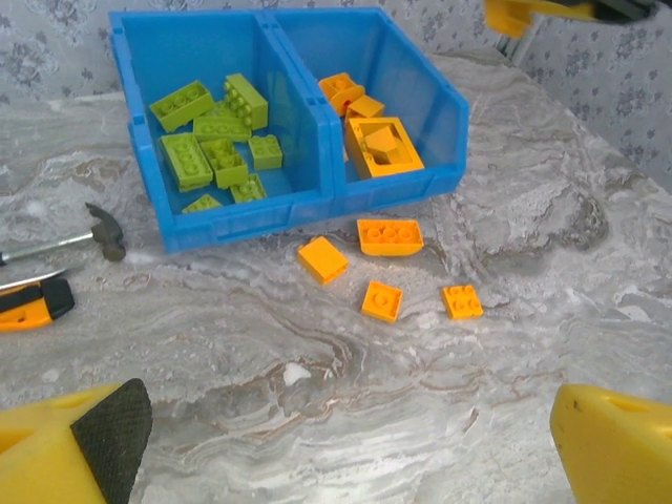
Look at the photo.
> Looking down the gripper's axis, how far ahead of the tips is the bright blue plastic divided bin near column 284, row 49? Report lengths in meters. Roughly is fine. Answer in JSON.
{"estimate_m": 0.39}
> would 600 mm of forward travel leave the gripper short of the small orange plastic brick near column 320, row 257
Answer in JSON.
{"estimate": false}
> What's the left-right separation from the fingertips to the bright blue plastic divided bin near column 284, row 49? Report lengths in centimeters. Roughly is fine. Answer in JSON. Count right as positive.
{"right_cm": -6}
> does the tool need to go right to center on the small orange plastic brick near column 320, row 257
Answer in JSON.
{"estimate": false}
